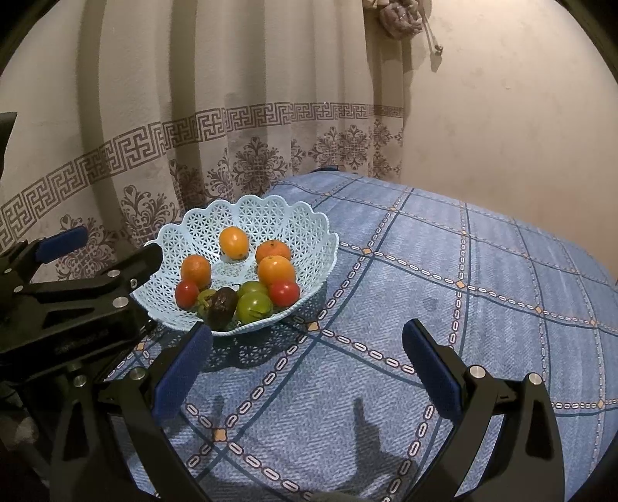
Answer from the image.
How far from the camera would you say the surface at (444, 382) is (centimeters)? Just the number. 6.5
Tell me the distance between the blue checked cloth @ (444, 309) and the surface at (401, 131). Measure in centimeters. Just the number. 98.1
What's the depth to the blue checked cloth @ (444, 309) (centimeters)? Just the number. 21.6
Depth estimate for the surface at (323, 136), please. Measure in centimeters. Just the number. 59.0
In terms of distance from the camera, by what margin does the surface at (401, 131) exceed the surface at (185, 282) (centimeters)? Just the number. 70.4
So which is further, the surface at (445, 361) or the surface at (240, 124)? surface at (240, 124)
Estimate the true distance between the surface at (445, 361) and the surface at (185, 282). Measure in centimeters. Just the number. 22.5
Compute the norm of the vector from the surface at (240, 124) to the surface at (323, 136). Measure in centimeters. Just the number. 25.3
